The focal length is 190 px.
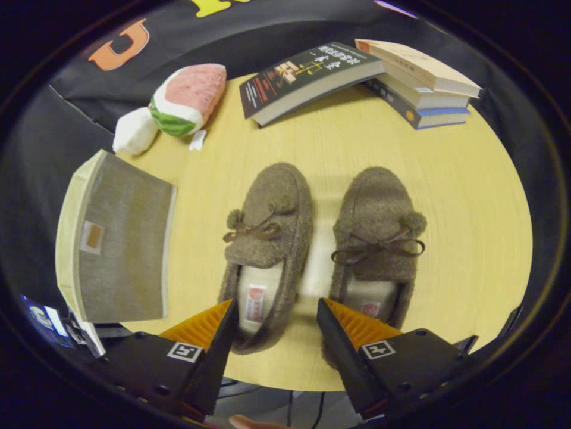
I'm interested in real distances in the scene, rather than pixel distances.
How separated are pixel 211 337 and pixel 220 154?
0.320 metres

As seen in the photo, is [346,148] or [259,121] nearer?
[346,148]

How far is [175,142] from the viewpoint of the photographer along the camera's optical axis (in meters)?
0.380

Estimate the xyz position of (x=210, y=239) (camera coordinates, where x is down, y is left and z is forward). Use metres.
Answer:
(0.040, 0.104, 0.252)

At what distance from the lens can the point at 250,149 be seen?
29.8cm

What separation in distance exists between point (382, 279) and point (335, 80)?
30.7 centimetres

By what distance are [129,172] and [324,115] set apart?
33.6cm

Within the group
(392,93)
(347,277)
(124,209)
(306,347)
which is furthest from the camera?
(392,93)

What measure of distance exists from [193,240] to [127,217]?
11.5 cm

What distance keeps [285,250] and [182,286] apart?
0.200m

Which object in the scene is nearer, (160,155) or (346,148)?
(346,148)

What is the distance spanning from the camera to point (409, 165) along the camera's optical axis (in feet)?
0.722

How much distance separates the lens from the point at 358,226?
0.154 metres

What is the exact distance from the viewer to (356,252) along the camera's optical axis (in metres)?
0.145

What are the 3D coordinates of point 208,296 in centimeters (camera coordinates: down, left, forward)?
(12.7, 10.5, 22.4)

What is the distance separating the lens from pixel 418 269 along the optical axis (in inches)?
6.63

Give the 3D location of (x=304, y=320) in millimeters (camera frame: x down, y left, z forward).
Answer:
(136, -22, 184)

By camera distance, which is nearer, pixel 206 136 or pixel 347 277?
pixel 347 277

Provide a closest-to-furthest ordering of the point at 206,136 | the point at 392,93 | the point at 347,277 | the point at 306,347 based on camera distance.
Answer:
the point at 347,277 → the point at 306,347 → the point at 392,93 → the point at 206,136

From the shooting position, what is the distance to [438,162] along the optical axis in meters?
0.208

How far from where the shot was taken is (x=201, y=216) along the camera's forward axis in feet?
0.888

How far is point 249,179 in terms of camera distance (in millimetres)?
273

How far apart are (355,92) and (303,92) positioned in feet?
0.467
